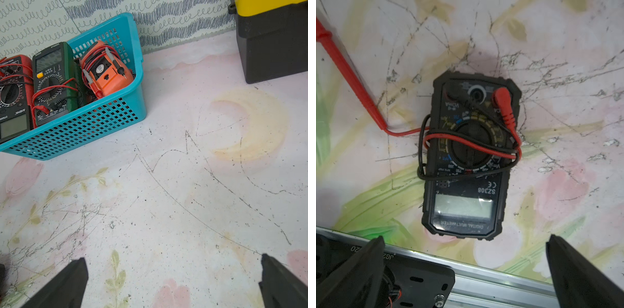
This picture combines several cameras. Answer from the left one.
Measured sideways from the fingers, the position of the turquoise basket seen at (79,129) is 19 cm left.
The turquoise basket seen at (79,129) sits 38 cm from the camera.
